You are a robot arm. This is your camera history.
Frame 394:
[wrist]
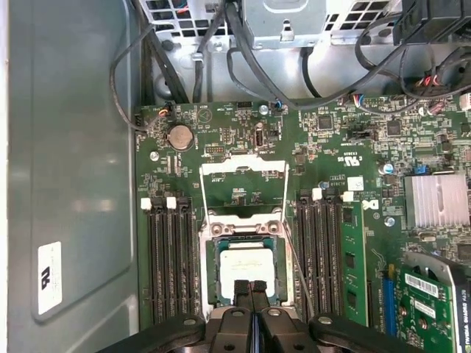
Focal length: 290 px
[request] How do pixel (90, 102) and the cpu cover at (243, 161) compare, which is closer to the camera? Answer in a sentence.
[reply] Between the cpu cover at (243, 161) and pixel (90, 102), the nearer to the camera turns out to be pixel (90, 102).
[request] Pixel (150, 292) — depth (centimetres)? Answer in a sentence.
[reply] Along the camera's viewing axis, pixel (150, 292) is 23.9 cm out.
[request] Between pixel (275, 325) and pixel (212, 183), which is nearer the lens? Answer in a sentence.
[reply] Comparing pixel (212, 183) with pixel (275, 325), the nearer to the camera is pixel (275, 325).
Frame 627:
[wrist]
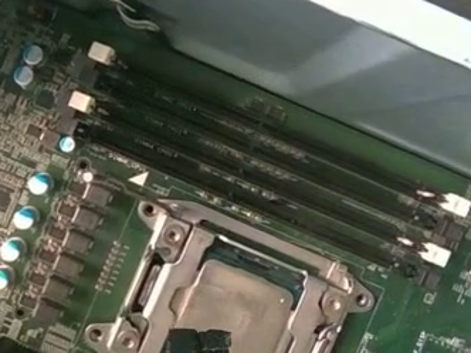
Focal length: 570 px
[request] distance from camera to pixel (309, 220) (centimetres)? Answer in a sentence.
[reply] The camera sees pixel (309, 220) at a depth of 23.5 cm.
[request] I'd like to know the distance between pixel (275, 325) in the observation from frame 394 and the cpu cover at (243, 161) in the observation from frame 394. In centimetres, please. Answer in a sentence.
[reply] The straight-line distance between pixel (275, 325) in the observation from frame 394 and the cpu cover at (243, 161) in the observation from frame 394 is 15.7 cm.
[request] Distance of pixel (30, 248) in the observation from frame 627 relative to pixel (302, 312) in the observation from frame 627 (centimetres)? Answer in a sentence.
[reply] The distance separating pixel (302, 312) in the observation from frame 627 and pixel (30, 248) in the observation from frame 627 is roughly 11.2 cm.
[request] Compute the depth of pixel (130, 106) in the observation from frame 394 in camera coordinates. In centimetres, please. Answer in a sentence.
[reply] Pixel (130, 106) in the observation from frame 394 lies at roughly 24.3 cm from the camera.
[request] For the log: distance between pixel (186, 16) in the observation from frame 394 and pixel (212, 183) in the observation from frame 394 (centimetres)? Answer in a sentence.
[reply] As the crow flies, pixel (186, 16) in the observation from frame 394 to pixel (212, 183) in the observation from frame 394 is 13.5 cm.
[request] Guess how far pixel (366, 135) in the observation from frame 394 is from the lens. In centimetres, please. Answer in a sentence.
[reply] Measured from the camera, pixel (366, 135) in the observation from frame 394 is 23.6 cm away.
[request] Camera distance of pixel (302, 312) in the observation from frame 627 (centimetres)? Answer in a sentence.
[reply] Relative to the camera, pixel (302, 312) in the observation from frame 627 sits at a depth of 23.1 cm.
